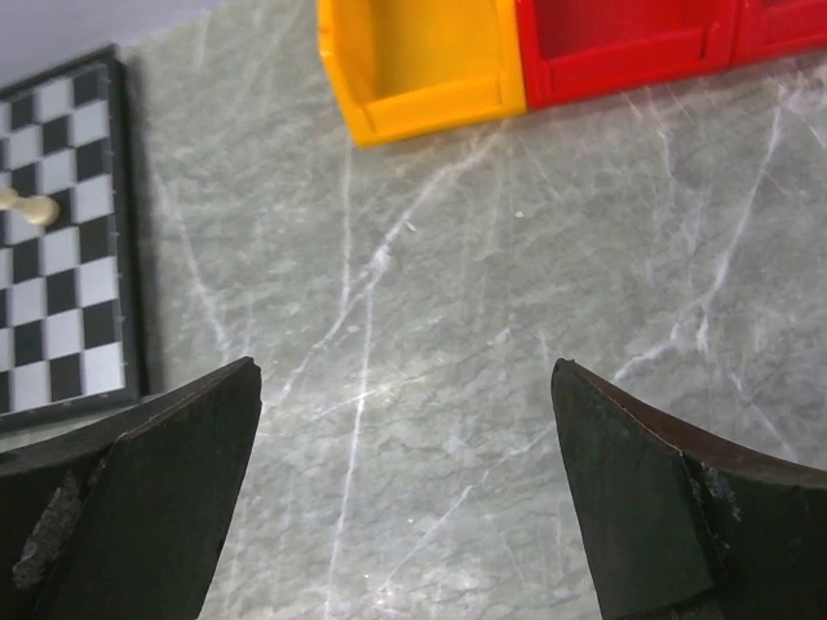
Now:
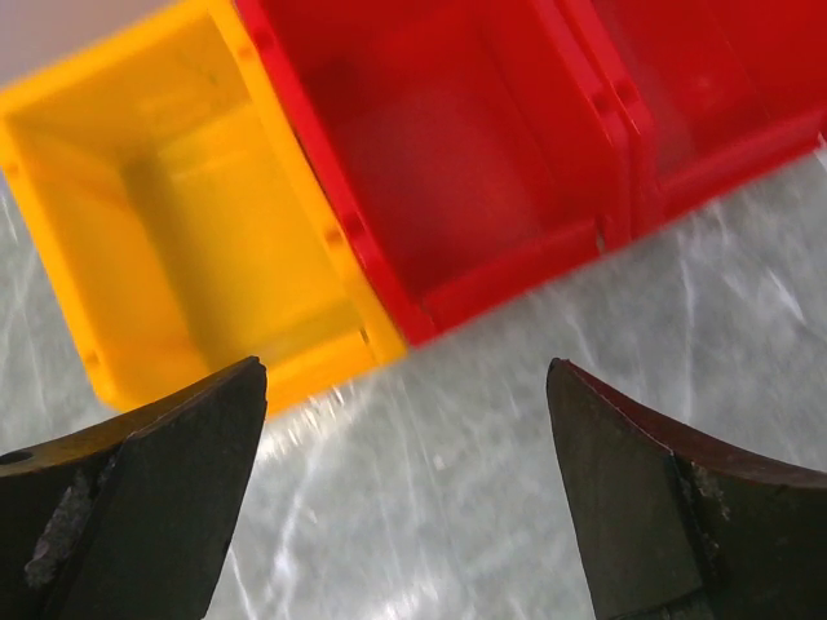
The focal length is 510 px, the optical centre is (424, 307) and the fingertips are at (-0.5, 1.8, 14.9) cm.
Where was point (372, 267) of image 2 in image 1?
[523, 4]
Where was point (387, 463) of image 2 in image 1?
[480, 205]
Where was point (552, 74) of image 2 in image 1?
out of view
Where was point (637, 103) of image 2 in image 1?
out of view
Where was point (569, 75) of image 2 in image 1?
out of view
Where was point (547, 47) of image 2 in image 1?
out of view
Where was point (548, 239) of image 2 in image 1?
[657, 38]
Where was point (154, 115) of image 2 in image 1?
out of view
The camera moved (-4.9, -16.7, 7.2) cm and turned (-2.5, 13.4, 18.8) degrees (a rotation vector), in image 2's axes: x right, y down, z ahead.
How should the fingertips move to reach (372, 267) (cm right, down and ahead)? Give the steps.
In image 1: (523, 4)
Lens distortion: small
Corrected for the turn = (523, 4) rotated by (2.5, -13.4, -18.8) degrees = (296, -25)
Parallax in y = -25 - 267 = -292 px
Pixels from centre = -25 - 307 = -332 px
Depth = (focal length * move down - pixels from centre * move ahead) / parallax = (510 * (-16.7) - (-332) * 7.2) / (-292) = (-8517 - (-2390.4)) / (-292) = -6126.6 / (-292) = 21.0 cm
Right of the camera = (x - centre x) * depth / focal length = (372 - 424) * 21.0 / 510 = -2.1 cm
Down from the camera = (y - centre y) * depth / focal length = (267 - 307) * 21.0 / 510 = -1.6 cm
From the fingertips = (right, down, depth) - fingertips = (-2.1, -1.6, 21.0) - (-0.5, 1.8, 14.9) = (-1.6, -3.4, 6.1) cm
If I closed now, would that point be between the fingertips? no
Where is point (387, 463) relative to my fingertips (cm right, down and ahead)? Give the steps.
In image 1: (480, 205)
Lens distortion: small
Corrected for the turn = (480, 205) rotated by (2.5, -13.4, -18.8) degrees = (322, 188)
Parallax in y = 188 - 463 = -275 px
Pixels from centre = 188 - 307 = -119 px
Depth = (focal length * move down - pixels from centre * move ahead) / parallax = (510 * (-16.7) - (-119) * 7.2) / (-275) = (-8517 - (-856.8)) / (-275) = -7660.2 / (-275) = 27.9 cm
Right of the camera = (x - centre x) * depth / focal length = (387 - 424) * 27.9 / 510 = -2.0 cm
Down from the camera = (y - centre y) * depth / focal length = (463 - 307) * 27.9 / 510 = 8.5 cm
From the fingertips = (right, down, depth) - fingertips = (-2.0, 8.5, 27.9) - (-0.5, 1.8, 14.9) = (-1.5, 6.7, 13.0) cm
If I closed now, would that point be between the fingertips? no
